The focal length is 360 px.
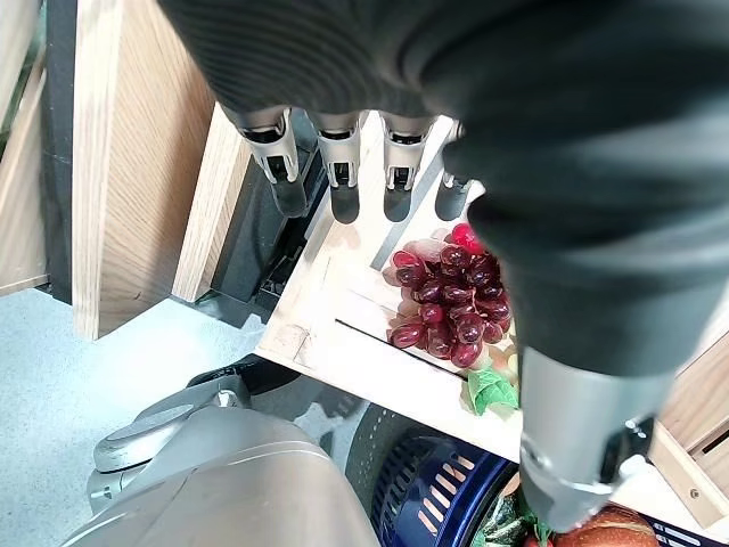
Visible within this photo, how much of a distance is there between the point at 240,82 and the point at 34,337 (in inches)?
30.80

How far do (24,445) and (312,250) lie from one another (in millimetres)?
713

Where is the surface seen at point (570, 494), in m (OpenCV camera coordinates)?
(0.040, 0.040, 0.072)

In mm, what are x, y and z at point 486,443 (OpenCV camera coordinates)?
(87, 113, 271)

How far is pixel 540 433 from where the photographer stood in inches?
2.78

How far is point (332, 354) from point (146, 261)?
0.449 feet

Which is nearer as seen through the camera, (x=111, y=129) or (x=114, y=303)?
(x=111, y=129)

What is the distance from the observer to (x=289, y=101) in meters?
0.08

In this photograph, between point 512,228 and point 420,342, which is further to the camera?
point 420,342

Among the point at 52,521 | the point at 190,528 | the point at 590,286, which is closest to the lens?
the point at 590,286

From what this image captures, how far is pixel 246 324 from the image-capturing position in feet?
2.28

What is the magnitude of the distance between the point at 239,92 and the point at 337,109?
2.2 cm

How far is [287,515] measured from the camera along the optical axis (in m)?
0.14

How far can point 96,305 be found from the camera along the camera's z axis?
22.3cm

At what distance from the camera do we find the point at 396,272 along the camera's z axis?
30.8 cm

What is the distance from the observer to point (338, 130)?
13.4 cm

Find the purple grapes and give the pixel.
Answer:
(450,301)

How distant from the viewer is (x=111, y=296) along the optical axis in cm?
22.8
